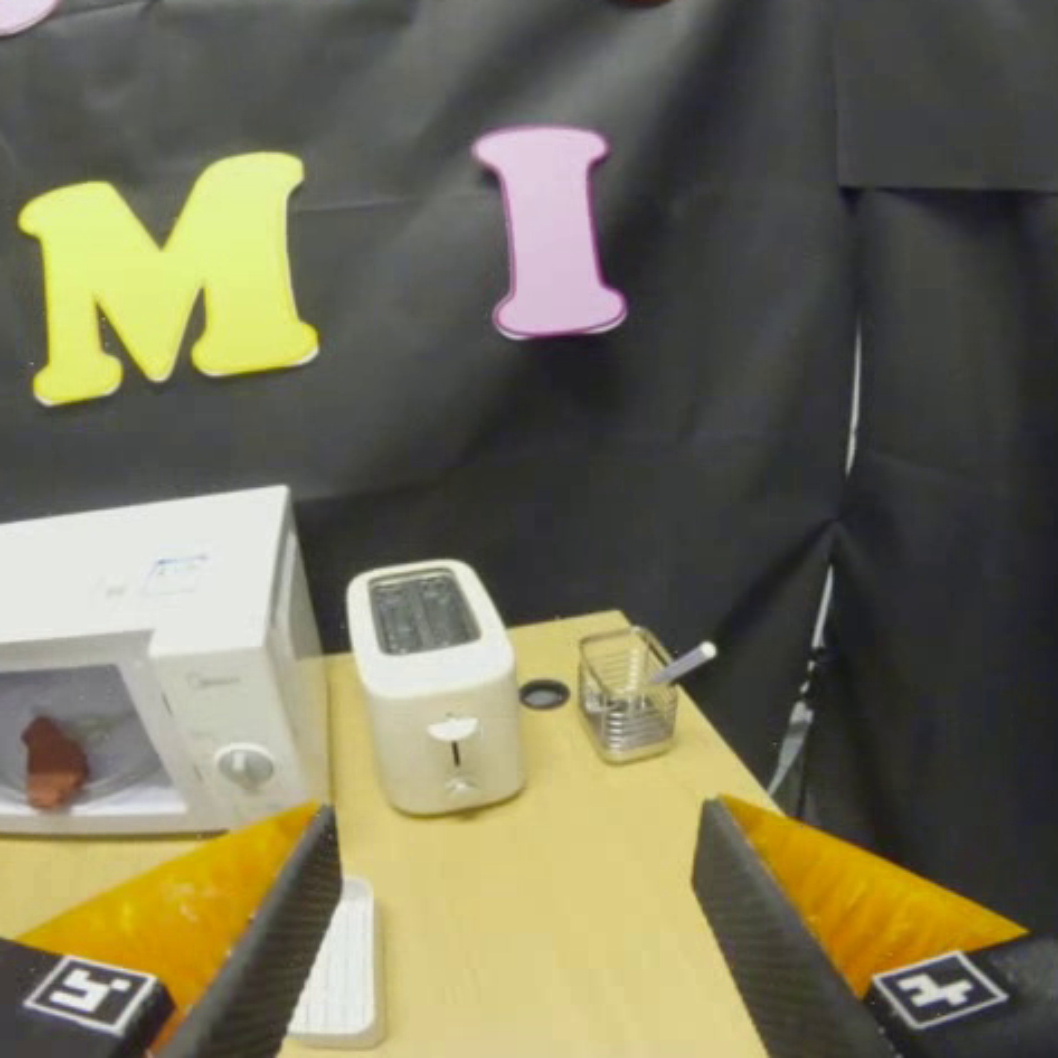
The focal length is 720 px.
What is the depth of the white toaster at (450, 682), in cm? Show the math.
Real size ≈ 12.1 cm
Edge pixels: (365, 701), (514, 669)
Size in the image = √((514 - 365)² + (701 - 669)²) = 152 px
Depth = focal length × real size / size in the image = 720 × 12.1 / 152 = 57.3 cm
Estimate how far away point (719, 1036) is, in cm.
35.4
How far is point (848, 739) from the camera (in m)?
1.134
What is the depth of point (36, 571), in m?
0.543
